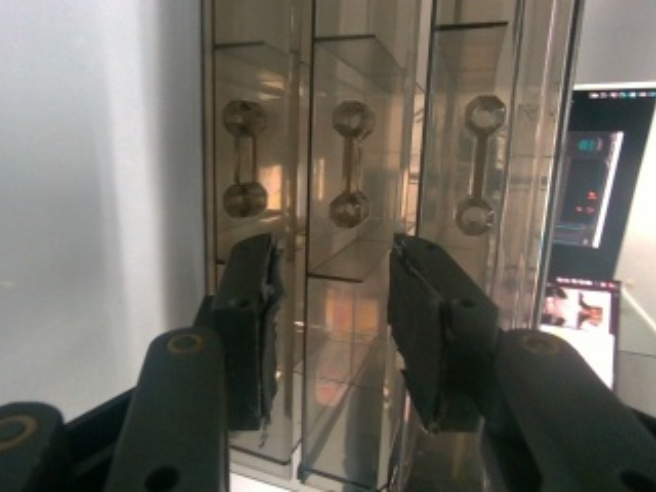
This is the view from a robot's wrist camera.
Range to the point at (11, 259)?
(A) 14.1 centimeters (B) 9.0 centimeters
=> B
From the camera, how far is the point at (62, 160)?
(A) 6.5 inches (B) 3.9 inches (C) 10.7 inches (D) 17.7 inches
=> B
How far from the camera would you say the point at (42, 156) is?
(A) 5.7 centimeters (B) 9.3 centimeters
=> B
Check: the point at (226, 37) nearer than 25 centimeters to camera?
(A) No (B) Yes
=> B
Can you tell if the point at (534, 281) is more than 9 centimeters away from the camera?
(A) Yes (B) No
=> A
